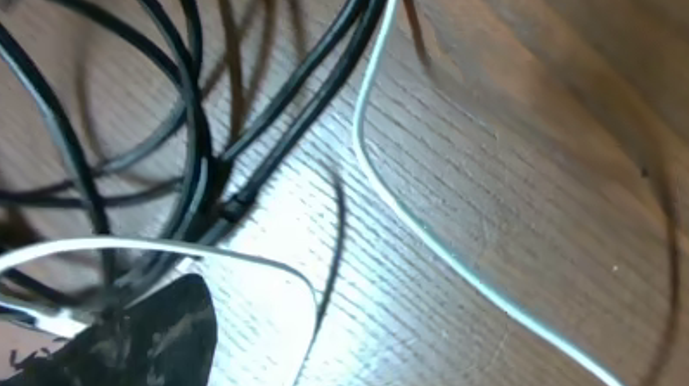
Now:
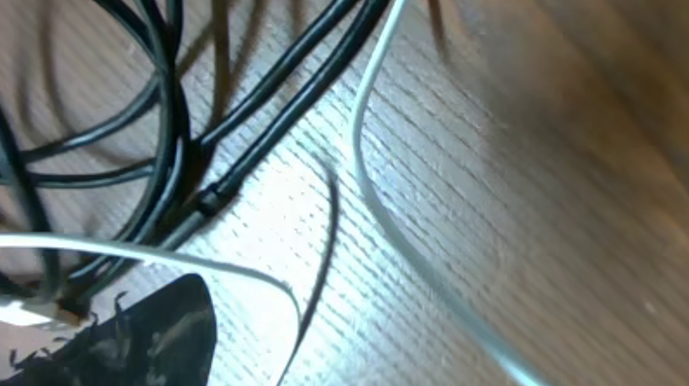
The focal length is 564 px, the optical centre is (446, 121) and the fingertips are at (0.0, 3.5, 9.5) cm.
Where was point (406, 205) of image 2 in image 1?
[403, 198]
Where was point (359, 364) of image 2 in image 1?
[371, 344]
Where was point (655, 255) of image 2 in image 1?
[615, 222]
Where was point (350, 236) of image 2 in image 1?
[356, 230]
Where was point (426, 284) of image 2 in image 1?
[425, 266]
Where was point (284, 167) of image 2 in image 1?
[295, 174]
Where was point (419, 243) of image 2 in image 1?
[417, 229]
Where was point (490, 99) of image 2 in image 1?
[467, 101]
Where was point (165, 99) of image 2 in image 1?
[192, 123]
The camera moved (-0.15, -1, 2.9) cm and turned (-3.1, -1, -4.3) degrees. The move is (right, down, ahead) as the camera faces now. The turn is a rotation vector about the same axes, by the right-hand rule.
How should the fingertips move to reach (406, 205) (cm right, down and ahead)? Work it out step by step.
In image 1: (403, 198)
Lens distortion: small
With the camera's turn undone = (403, 198) rotated by (3.1, 1, 4.3) degrees = (409, 164)
Parallax in y = 164 - 205 = -41 px
Pixels from centre = 164 - 121 = 43 px
Depth = (focal length * move down - pixels from centre * move ahead) / parallax = (564 * (-1) - 43 * 2.9) / (-41) = (-564 - 124.7) / (-41) = -688.7 / (-41) = 16.8 cm
Right of the camera = (x - centre x) * depth / focal length = (406 - 446) * 16.8 / 564 = -1.2 cm
Down from the camera = (y - centre y) * depth / focal length = (205 - 121) * 16.8 / 564 = 2.5 cm
Offset = (right, down, depth) - fingertips = (-1.2, 2.5, 16.8) - (0.0, 3.5, 9.5) = (-1.2, -1.0, 7.3) cm
Is that point where the fingertips would close? no
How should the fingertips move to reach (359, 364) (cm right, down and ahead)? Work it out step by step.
In image 1: (371, 344)
Lens distortion: small
With the camera's turn undone = (371, 344) rotated by (3.1, 1, 4.3) degrees = (367, 303)
Parallax in y = 303 - 364 = -61 px
Pixels from centre = 303 - 121 = 182 px
Depth = (focal length * move down - pixels from centre * move ahead) / parallax = (564 * (-1) - 182 * 2.9) / (-61) = (-564 - 527.8) / (-61) = -1091.8 / (-61) = 17.9 cm
Right of the camera = (x - centre x) * depth / focal length = (359 - 446) * 17.9 / 564 = -2.8 cm
Down from the camera = (y - centre y) * depth / focal length = (364 - 121) * 17.9 / 564 = 7.7 cm
Offset = (right, down, depth) - fingertips = (-2.8, 7.7, 17.9) - (0.0, 3.5, 9.5) = (-2.8, 4.2, 8.4) cm
Is that point where the fingertips would close? no
